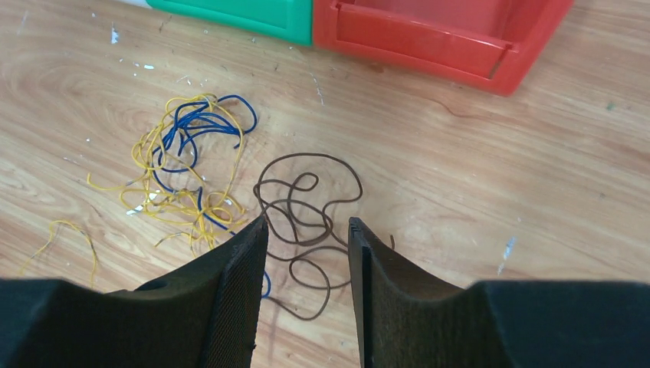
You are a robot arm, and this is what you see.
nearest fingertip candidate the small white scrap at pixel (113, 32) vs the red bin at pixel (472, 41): red bin
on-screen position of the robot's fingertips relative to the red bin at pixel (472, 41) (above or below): below
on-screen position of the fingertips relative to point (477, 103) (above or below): below
